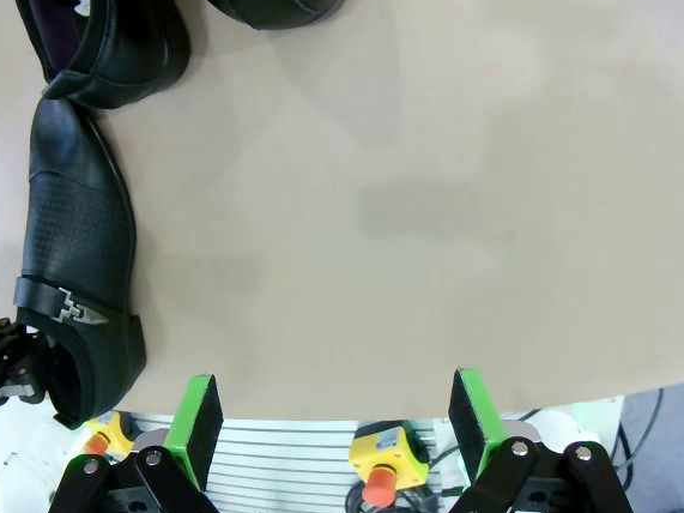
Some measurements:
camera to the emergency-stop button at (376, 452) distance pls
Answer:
48.0cm
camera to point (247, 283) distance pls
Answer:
31.6cm
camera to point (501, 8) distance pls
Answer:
20.4cm
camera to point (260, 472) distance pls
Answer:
64.1cm
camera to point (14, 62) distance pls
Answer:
27.9cm
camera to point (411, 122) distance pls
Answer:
24.4cm
